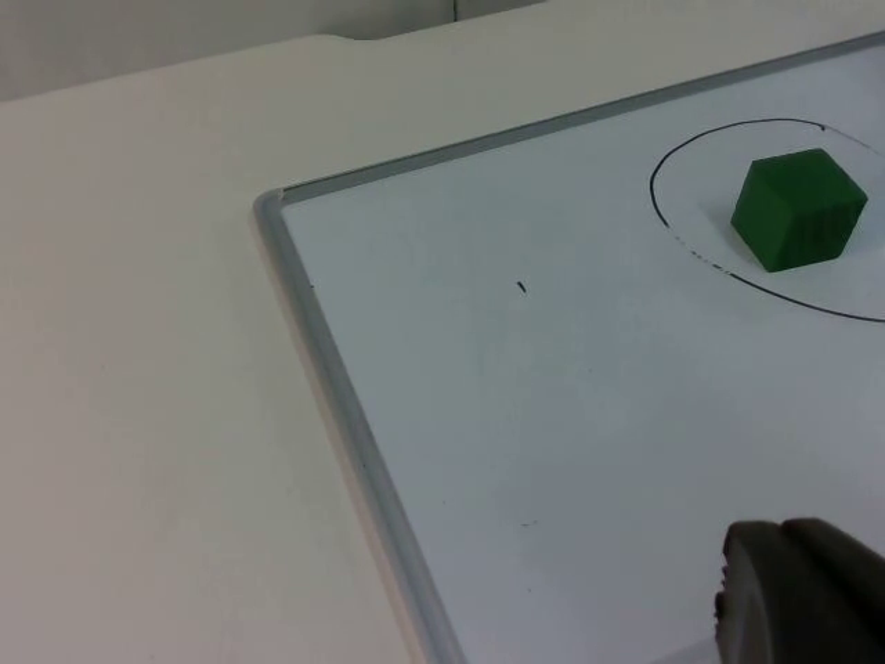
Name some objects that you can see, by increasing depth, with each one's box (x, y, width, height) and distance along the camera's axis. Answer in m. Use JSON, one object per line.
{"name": "whiteboard", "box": [257, 37, 628, 627], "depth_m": 0.480}
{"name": "green cube", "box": [732, 149, 135, 124], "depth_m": 0.492}

